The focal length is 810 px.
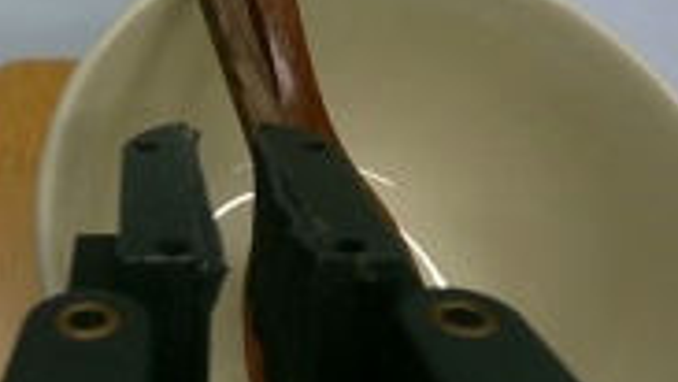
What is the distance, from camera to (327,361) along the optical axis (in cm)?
8.2

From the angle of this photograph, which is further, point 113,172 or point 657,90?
point 657,90

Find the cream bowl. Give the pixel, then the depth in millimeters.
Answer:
(561,172), 179 millimeters

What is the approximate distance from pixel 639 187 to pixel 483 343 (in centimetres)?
10.6

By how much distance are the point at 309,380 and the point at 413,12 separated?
0.344 ft

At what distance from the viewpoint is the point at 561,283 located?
0.595 feet

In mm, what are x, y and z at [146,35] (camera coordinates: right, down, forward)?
(-34, -28, 138)

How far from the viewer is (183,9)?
0.143 metres

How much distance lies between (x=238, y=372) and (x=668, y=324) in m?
0.081

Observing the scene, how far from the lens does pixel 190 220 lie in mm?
84

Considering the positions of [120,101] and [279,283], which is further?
[120,101]

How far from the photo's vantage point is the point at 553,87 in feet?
0.566

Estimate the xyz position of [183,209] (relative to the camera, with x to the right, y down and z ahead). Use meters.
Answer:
(-0.017, 0.002, 0.087)

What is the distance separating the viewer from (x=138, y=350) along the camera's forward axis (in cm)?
6.6

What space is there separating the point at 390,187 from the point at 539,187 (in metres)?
0.032

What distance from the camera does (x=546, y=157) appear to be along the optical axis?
0.591ft

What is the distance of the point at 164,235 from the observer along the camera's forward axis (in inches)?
3.20

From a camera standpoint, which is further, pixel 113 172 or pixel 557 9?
pixel 557 9
